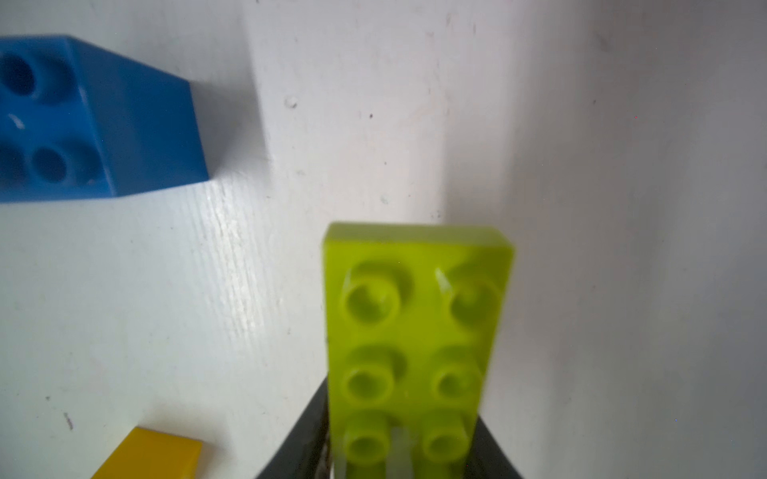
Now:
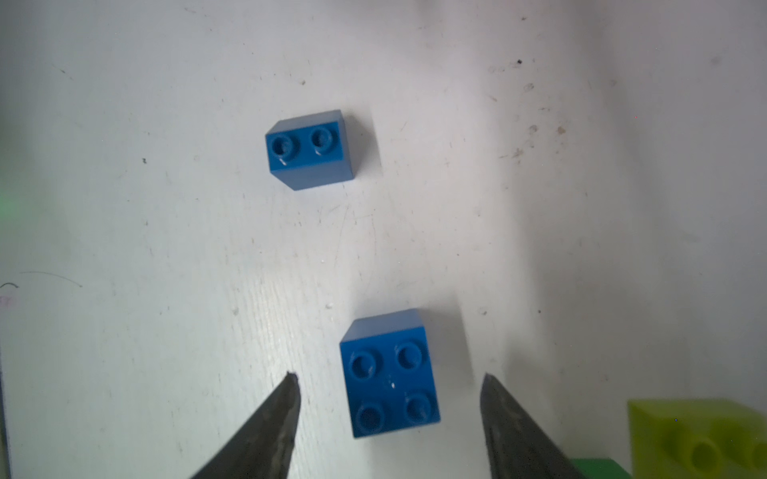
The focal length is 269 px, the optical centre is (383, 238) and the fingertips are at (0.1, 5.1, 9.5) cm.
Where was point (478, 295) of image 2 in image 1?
[287, 77]
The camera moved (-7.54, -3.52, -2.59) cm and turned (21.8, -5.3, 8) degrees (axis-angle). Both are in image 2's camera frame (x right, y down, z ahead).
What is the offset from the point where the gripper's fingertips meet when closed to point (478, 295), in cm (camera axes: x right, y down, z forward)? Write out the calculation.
Same point in image 1: (287, 77)
Lens distortion: small
Without the rotation = (287, 77) rotated by (-21.8, 5.3, -8) degrees = (313, 208)
Disparity in x = 313 - 478 = -165 px
Pixels from centre = 313 - 383 = -70 px
Depth = (focal length × move right - pixels from centre × move ahead) / disparity = (269 × (-7.54) - (-70) × (-2.59)) / (-165) = (-2028.26 - 181.3) / (-165) = -2209.56 / (-165) = 13.4 cm
Right of the camera = (x - centre x) × depth / focal length = (478 - 383) × 13.4 / 269 = 4.7 cm
Down from the camera = (y - centre y) × depth / focal length = (295 - 238) × 13.4 / 269 = 2.8 cm
Offset = (right, down, depth) - fingertips = (4.7, 2.8, 13.4) - (0.1, 5.1, 9.5) = (4.6, -2.3, 3.9) cm
Is that point where the fingertips would close? no
